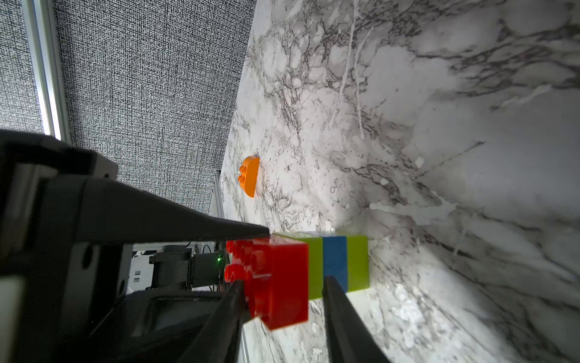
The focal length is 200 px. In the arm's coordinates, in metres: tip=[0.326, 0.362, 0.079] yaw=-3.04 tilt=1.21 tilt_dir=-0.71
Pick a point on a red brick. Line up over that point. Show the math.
Red brick: pixel (282, 276)
Going straight down, the gripper lands at: (283, 291)
Offset right in the picture ≈ 0.006 m
Offset up in the picture ≈ 0.007 m
Picture right, in the arm's axes = (cos(yaw), sin(yaw)) = (cos(-3.04), sin(-3.04)) = (-0.995, -0.101)
Picture up, in the arm's axes = (-sin(yaw), cos(yaw)) = (0.101, -0.995)
Move = offset right × picture right + offset up × picture up = 0.006 × (-0.995, -0.101) + 0.007 × (0.101, -0.995) = (-0.005, -0.008) m
New position = tip + move = (0.326, 0.362) + (-0.005, -0.008) = (0.321, 0.354) m
Distance to move = √((-0.005)² + (-0.008)²) = 0.009 m
Lined up before moving (within 0.02 m)? 0.009 < 0.02, so yes
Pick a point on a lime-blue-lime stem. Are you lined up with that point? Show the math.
Lime-blue-lime stem: pixel (335, 260)
Going straight down, the gripper lands at: (283, 291)
Offset right in the picture ≈ -0.006 m (as if seen from straight overhead; perspective puts the point's pixel right of the landing spot)
Offset up in the picture ≈ 0.011 m
Picture right, in the arm's axes = (cos(yaw), sin(yaw)) = (cos(-3.04), sin(-3.04)) = (-0.995, -0.101)
Picture up, in the arm's axes = (-sin(yaw), cos(yaw)) = (0.101, -0.995)
Move = offset right × picture right + offset up × picture up = -0.006 × (-0.995, -0.101) + 0.011 × (0.101, -0.995) = (0.007, -0.010) m
New position = tip + move = (0.326, 0.362) + (0.007, -0.010) = (0.333, 0.352) m
Distance to move = √(0.007² + (-0.010)²) = 0.012 m
Lined up (within 0.02 m)? 0.012 < 0.02, so yes
